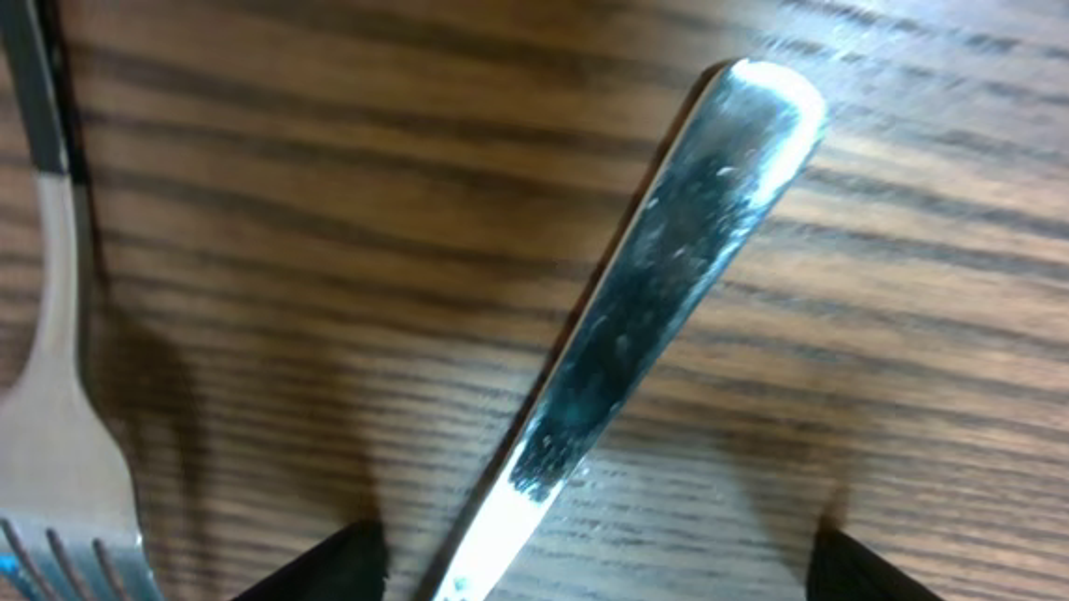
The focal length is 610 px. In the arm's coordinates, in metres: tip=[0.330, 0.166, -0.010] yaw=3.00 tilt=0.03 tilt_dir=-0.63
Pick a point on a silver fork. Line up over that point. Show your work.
Silver fork: pixel (71, 553)
Going straight down, the gripper lands at: (593, 552)
Error right in the image ≈ -0.074 m
Error up in the image ≈ 0.005 m
Image right, in the arm's axes = (cos(yaw), sin(yaw)) = (cos(3.00), sin(3.00)) = (-0.990, 0.141)
Image up, in the arm's axes = (-sin(yaw), cos(yaw)) = (-0.141, -0.990)
Move = error right × image right + error up × image up = -0.074 × (-0.990, 0.141) + 0.005 × (-0.141, -0.990) = (0.073, -0.015) m
New position = tip + move = (0.330, 0.166) + (0.073, -0.015) = (0.403, 0.151) m
Length of the move = √(0.073² + (-0.015)²) = 0.075 m
Lined up before the move (within 0.02 m)? 0.075 ≥ 0.02, so no
